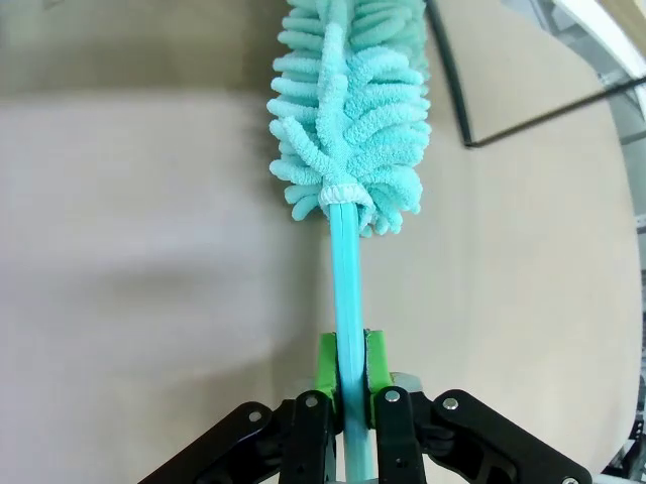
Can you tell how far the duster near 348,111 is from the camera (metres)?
Somewhere near 0.131 metres.
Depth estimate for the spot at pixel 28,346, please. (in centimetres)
Looks like 12.0 centimetres.
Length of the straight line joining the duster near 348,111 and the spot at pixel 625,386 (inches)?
Just about 21.6 inches.
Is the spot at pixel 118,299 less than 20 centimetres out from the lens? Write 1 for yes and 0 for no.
1
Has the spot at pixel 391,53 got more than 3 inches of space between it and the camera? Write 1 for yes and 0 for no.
1
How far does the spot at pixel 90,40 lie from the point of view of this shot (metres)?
It's 0.143 metres away.
